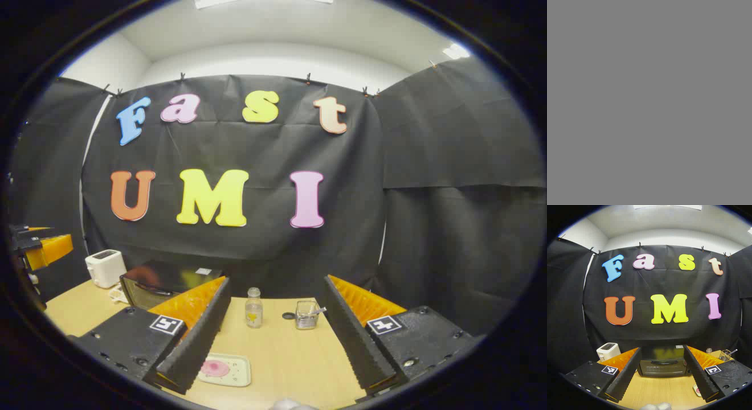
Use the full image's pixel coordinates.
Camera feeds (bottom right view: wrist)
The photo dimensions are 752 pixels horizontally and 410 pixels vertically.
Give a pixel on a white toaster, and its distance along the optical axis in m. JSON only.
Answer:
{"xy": [607, 350], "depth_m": 0.499}

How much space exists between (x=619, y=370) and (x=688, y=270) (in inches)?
36.38

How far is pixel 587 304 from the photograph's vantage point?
74.3cm

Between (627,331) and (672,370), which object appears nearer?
(672,370)

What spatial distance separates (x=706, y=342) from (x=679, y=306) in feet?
1.570

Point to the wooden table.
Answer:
(658, 390)

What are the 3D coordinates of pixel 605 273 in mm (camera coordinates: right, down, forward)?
(-465, -399, 809)

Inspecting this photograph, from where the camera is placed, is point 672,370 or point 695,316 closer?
point 672,370

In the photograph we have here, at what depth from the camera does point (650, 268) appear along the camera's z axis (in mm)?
791

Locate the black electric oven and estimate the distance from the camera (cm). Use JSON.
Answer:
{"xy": [662, 364], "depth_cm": 36.9}

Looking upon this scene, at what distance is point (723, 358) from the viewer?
36.6cm

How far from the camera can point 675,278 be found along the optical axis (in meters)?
0.763

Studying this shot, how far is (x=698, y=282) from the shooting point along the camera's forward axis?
72.9 cm

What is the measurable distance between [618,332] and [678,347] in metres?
0.518

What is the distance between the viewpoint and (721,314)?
66.8 centimetres

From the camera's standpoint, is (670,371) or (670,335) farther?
(670,335)

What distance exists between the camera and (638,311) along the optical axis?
2.508 ft

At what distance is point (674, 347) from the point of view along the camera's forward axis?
0.479 m

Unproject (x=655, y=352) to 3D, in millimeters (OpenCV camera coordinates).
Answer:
(27, 283, 450)

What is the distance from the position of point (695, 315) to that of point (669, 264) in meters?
0.595
